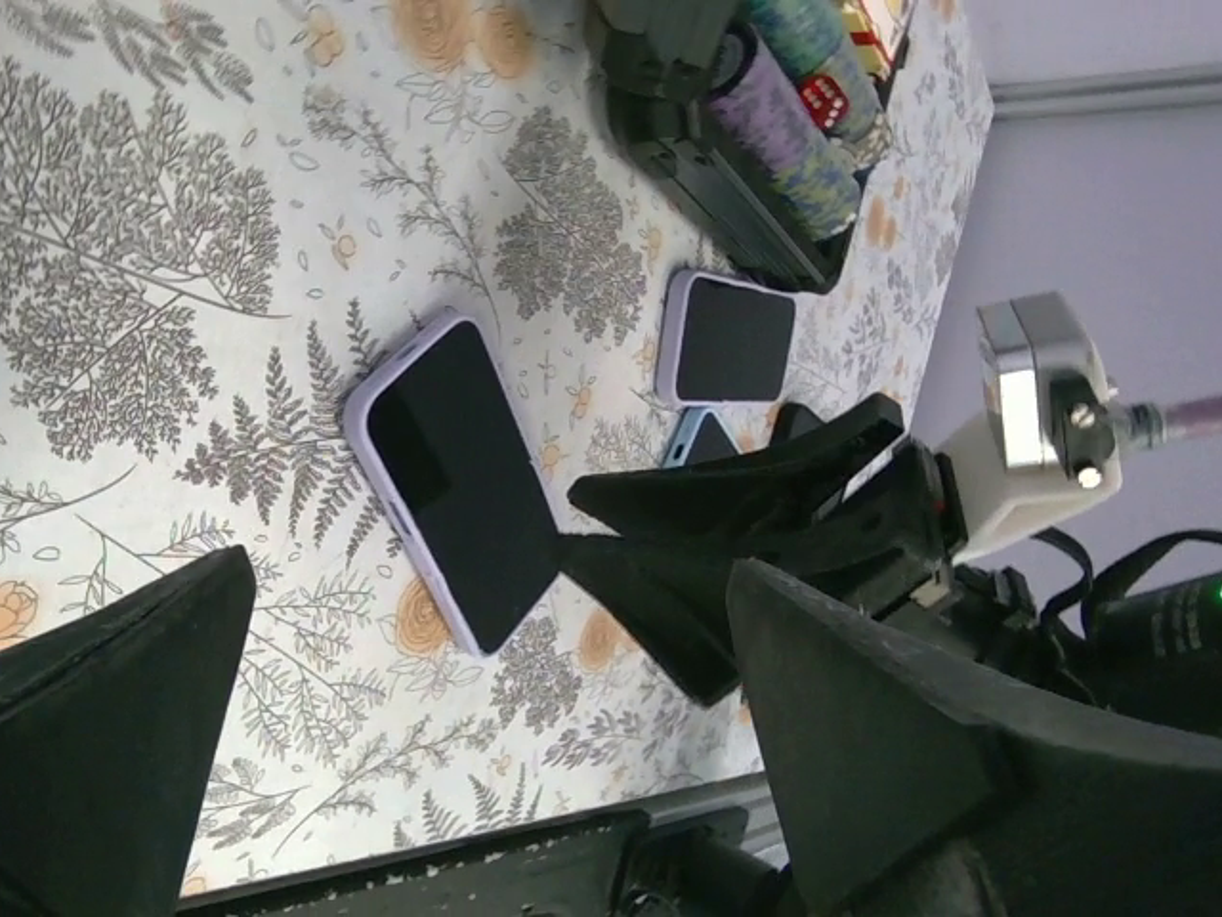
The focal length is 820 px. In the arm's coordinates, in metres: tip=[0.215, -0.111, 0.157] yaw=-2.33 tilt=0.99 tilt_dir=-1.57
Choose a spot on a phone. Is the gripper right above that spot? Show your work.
Phone: at (432, 425)
Where the gripper would land: (121, 441)
Offset right in the picture ≈ 0.118 m
Offset up in the picture ≈ -0.011 m
Picture right, in the arm's axes = (cos(yaw), sin(yaw)) = (cos(-2.33), sin(-2.33)) = (-0.688, -0.725)
Picture up, in the arm's axes = (-sin(yaw), cos(yaw)) = (0.725, -0.688)
Move = offset right × picture right + offset up × picture up = 0.118 × (-0.688, -0.725) + (-0.011) × (0.725, -0.688) = (-0.089, -0.078) m
New position = tip + move = (0.215, -0.111) + (-0.089, -0.078) = (0.126, -0.189) m
Length of the move = √((-0.089)² + (-0.078)²) = 0.118 m
Lined up (within 0.02 m)? 0.118 ≥ 0.02, so no
